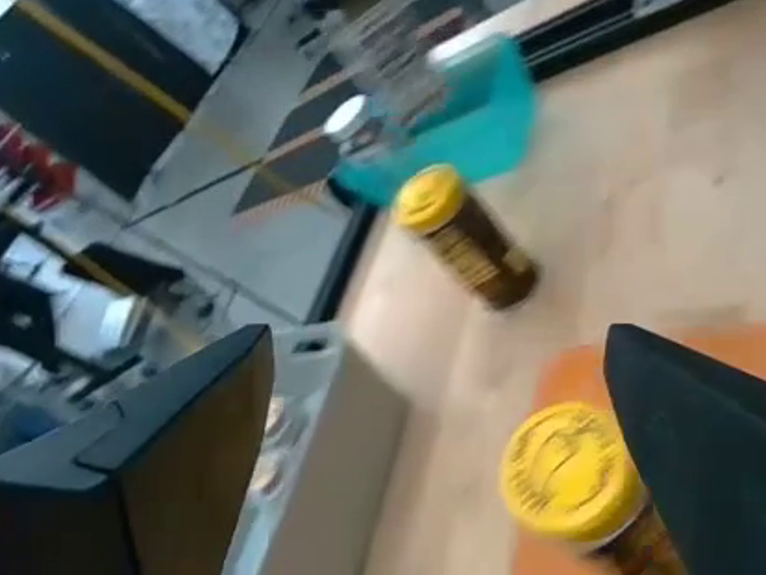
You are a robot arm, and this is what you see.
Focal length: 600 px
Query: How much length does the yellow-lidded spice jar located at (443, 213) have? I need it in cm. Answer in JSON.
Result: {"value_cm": 11.6}
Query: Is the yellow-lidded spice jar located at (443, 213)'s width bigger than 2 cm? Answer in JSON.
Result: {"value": true}
